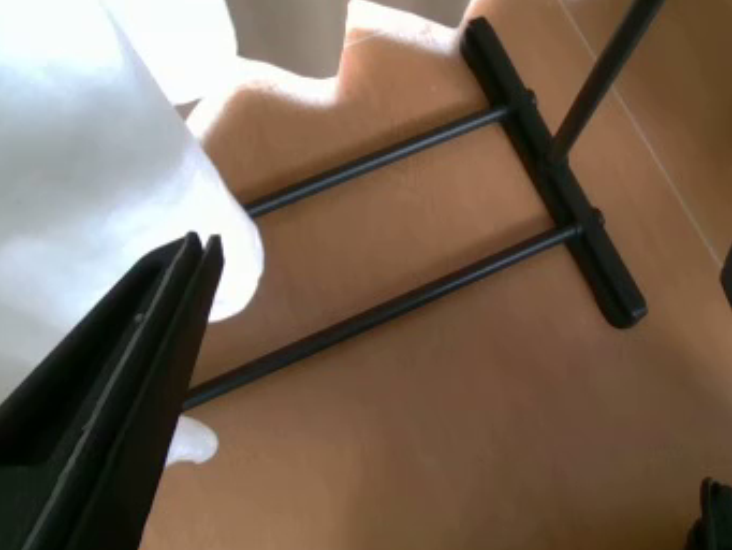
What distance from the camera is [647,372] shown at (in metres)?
0.746

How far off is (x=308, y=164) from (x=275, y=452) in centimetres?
32.5

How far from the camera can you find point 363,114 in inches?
33.12

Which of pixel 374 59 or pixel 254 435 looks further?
pixel 374 59

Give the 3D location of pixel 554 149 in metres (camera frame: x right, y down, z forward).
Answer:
(0.205, -0.137, 0.747)

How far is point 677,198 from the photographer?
0.804m

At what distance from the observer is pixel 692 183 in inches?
31.85

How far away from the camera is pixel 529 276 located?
77.9cm

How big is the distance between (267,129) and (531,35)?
0.350 meters

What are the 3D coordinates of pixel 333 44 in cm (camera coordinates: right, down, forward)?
(-3.4, -25.3, 77.3)

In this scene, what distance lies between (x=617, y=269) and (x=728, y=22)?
15.82 inches

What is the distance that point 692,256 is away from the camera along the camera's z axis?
2.568ft

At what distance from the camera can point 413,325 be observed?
2.511 feet

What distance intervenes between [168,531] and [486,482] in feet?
1.057

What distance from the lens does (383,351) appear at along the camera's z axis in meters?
0.756

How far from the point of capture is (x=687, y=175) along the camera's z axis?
81.3 cm

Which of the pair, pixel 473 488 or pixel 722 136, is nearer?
pixel 473 488

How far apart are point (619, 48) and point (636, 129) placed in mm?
297

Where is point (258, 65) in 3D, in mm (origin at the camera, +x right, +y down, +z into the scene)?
(-126, -251, 851)

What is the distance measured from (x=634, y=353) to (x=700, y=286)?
0.377 ft
